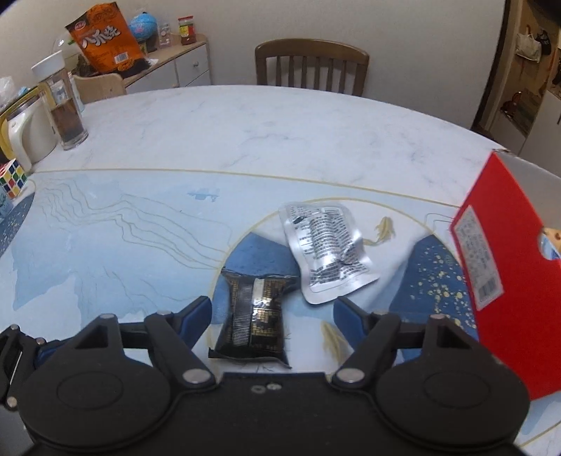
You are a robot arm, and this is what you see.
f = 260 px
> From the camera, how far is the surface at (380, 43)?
0.767 metres.
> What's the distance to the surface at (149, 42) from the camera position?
0.802 metres.
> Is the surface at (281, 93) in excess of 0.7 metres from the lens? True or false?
False.
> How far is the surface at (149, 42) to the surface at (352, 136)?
1.077 metres.
